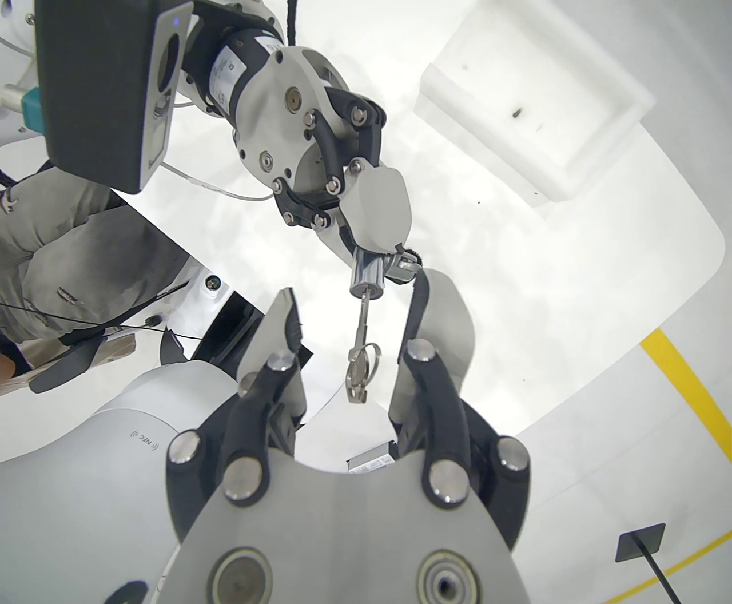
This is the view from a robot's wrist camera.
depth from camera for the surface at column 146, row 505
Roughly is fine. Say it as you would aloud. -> Twenty-nine centimetres
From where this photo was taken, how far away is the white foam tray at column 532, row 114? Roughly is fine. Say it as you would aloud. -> Thirty-five centimetres
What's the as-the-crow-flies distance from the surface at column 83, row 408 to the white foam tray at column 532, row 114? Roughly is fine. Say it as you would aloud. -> Two hundred thirty-six centimetres
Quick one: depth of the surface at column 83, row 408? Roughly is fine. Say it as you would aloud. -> One hundred fifty-two centimetres
